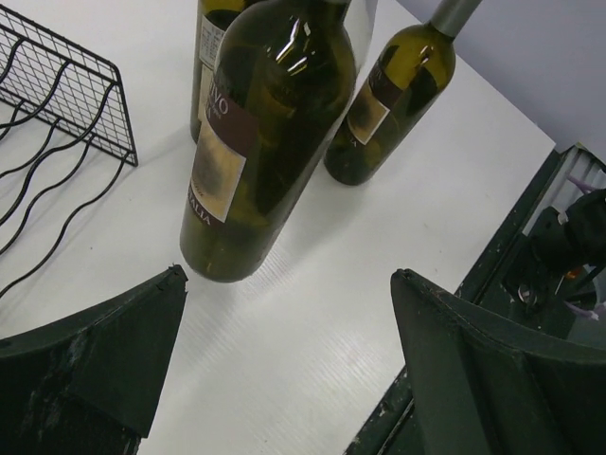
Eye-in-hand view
Query: If the hand sits mid-frame, which side of it, right or left, has less room to spare because of the wine bottle at pixel 209,21?
Result: left
Query: If someone wrongly assumed the brown label at pixel 228,130 and the wine bottle at pixel 209,21 were equally far from the camera, would they overestimate or underestimate how big the brown label at pixel 228,130 is compared with the wine bottle at pixel 209,21?
Result: overestimate
Query: Cropping away the half of the image without the wine bottle at pixel 209,21, which half would be kept, left or right?
Result: left
